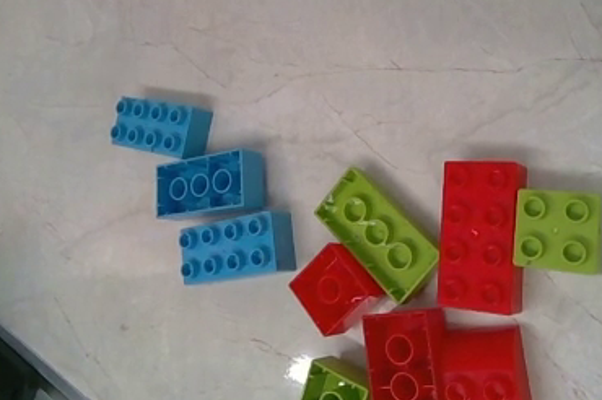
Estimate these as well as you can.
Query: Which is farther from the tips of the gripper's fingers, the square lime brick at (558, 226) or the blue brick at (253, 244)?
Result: blue brick
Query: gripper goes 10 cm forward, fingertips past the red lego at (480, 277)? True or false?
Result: false
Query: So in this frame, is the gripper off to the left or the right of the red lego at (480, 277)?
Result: left
